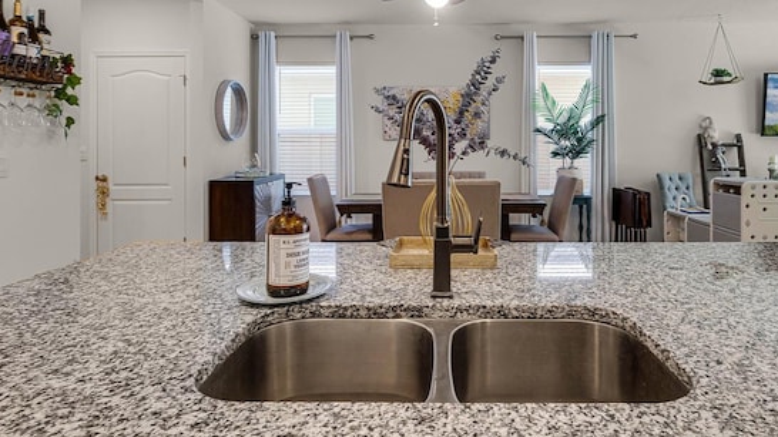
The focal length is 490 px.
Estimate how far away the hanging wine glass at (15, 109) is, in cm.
245.3
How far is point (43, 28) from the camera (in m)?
2.535
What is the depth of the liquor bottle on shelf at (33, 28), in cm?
245.8
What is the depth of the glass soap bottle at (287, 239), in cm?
93.2
